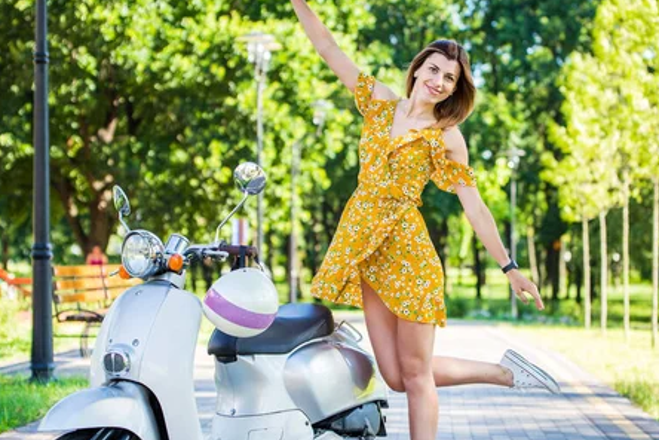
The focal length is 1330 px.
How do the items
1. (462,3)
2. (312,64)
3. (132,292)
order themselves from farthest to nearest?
1. (462,3)
2. (312,64)
3. (132,292)

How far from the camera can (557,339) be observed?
909 inches

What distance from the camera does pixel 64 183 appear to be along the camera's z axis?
94.6 ft

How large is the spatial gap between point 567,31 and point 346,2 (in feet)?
42.7

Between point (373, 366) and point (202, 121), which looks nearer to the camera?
point (373, 366)

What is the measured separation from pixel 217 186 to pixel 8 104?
440 centimetres

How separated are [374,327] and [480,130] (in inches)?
1304

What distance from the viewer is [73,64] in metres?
25.3

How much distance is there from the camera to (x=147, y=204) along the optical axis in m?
26.7

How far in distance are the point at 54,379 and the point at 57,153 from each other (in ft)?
53.7

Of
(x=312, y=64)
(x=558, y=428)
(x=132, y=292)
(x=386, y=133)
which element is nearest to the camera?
(x=132, y=292)

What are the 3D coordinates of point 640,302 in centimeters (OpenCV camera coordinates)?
(1357, 359, 5787)

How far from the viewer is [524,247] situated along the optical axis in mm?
64267

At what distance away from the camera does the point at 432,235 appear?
45.2 meters

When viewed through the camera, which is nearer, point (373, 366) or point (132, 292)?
point (132, 292)

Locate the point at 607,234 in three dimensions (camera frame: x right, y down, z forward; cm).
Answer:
(840, 42, 4008)

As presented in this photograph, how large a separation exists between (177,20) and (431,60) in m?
20.2

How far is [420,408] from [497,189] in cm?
3343

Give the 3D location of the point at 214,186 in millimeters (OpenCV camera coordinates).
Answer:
(-2330, -676, 27130)

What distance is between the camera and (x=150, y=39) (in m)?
25.2

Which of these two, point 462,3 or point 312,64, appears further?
point 462,3

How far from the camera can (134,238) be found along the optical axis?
4788mm

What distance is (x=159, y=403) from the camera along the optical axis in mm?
4749
